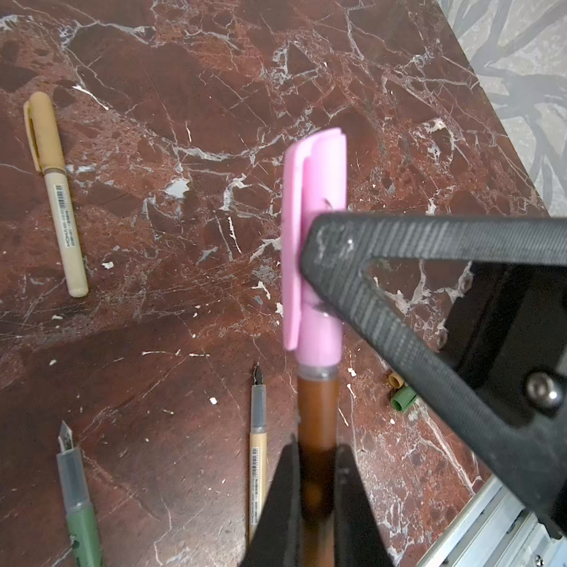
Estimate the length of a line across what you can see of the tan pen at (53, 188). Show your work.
True size ≈ 14.0 cm
Edges: (34, 93), (76, 297)
Apparent size = √((76 − 34)² + (297 − 93)²) = 208 px
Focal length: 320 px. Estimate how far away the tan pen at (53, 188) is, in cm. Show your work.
Depth = focal length × true size / apparent size = 320 × 14.0 / 208 = 21.5 cm
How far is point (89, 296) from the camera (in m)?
0.210
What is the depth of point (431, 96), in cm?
47.9
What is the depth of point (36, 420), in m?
0.181
